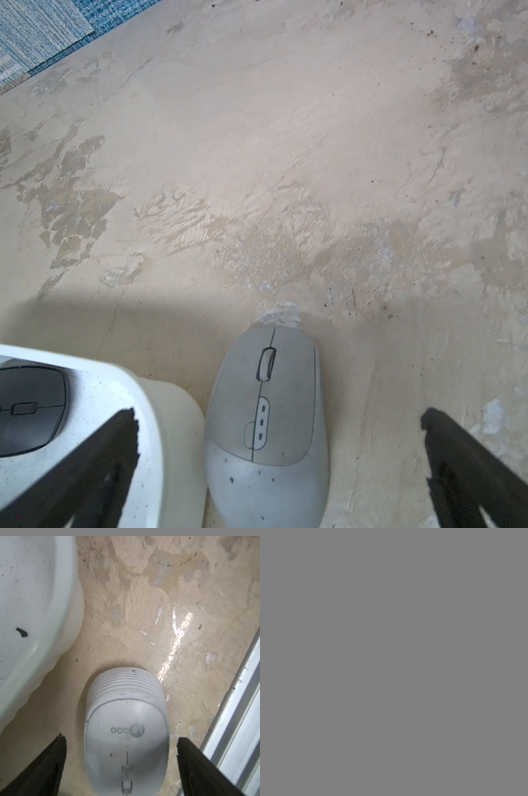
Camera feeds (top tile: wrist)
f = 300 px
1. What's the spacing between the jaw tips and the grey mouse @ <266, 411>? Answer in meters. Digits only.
0.061
